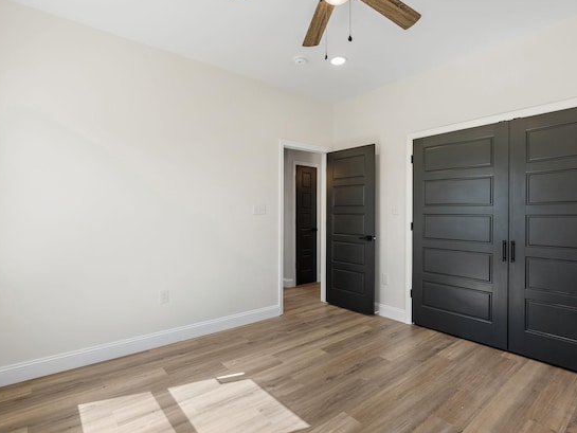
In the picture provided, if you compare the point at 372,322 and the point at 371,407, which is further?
the point at 372,322

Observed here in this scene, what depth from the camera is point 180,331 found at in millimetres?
3273

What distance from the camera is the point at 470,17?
261cm

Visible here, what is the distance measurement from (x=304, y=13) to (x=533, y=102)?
85.1 inches

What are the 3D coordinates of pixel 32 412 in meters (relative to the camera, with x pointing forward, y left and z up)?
(2.13, 1.67, -1.28)

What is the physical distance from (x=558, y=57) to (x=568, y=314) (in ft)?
7.09

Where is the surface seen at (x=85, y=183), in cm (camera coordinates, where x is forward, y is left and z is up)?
(277, 173, 28)

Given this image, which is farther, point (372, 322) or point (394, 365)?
point (372, 322)

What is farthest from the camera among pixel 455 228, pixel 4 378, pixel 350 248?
pixel 350 248

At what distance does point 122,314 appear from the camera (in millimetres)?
2957

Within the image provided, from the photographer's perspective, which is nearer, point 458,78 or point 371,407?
point 371,407

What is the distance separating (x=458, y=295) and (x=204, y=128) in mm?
3203

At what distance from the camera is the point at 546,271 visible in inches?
107

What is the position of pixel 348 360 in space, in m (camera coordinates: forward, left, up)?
(2.79, -0.53, -1.26)

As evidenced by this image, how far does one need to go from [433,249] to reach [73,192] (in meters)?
3.53

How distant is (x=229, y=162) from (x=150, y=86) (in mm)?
1053

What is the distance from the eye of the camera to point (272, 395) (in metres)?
2.28

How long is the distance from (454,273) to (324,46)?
8.67 feet

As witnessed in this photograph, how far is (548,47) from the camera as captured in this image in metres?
2.74

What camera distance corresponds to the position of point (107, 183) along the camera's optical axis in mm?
2885

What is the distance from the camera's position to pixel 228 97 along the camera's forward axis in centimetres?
364

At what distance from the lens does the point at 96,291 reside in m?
2.83

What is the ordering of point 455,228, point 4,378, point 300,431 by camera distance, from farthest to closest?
point 455,228 → point 4,378 → point 300,431
